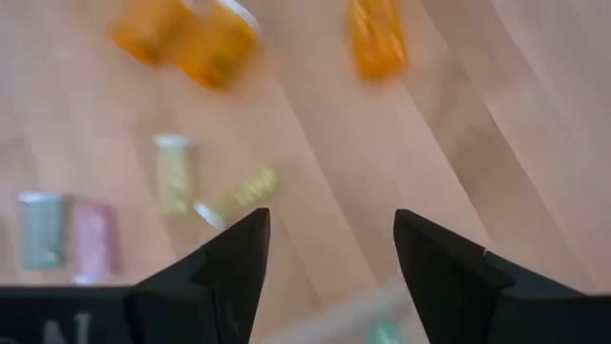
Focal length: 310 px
does the tool need to go right to center on the yellow vial located at <175, 180>

no

Robot self-check: advance 5.6 centimetres in gripper direction; still short of the yellow vial located at <175, 180>?

yes

